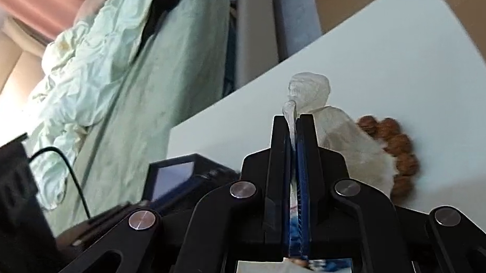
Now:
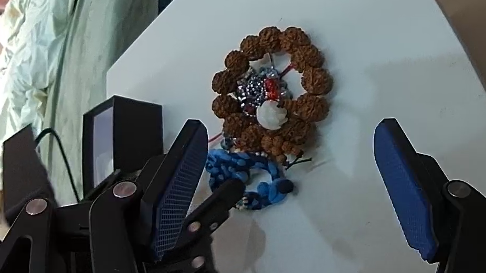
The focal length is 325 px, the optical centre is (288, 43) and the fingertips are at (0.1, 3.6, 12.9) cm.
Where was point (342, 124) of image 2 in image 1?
[422, 201]
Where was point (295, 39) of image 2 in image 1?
[392, 128]
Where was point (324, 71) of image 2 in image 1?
[414, 156]
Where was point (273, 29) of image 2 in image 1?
[371, 117]
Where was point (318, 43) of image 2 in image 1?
[410, 133]
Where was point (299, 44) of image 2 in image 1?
[395, 132]
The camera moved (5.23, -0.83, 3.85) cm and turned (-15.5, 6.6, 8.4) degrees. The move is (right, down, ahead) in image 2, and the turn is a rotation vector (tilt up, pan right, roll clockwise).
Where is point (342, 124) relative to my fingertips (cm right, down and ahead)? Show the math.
Match in image 1: (422, 201)
Lens distortion: too large to triangulate
Depth by eye ~ 19.5 cm
Right of the camera ~ 3.3 cm
Down from the camera ~ 5.0 cm
Offset = (right, down, depth) - fingertips = (3.3, 5.0, 19.5) - (0.1, 3.6, 12.9) = (3.2, 1.4, 6.6) cm
Would the fingertips close on that exact spot? no
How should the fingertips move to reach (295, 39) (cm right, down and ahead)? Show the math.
Match in image 1: (392, 128)
Lens distortion: too large to triangulate
Depth by eye ~ 21.9 cm
Right of the camera = (x - centre x) * depth / focal length = (295 - 288) * 21.9 / 325 = 0.5 cm
Down from the camera = (y - centre y) * depth / focal length = (39 - 43) * 21.9 / 325 = -0.3 cm
Offset = (right, down, depth) - fingertips = (0.5, -0.3, 21.9) - (0.1, 3.6, 12.9) = (0.4, -3.9, 9.0) cm
Would the fingertips close on that exact spot? no
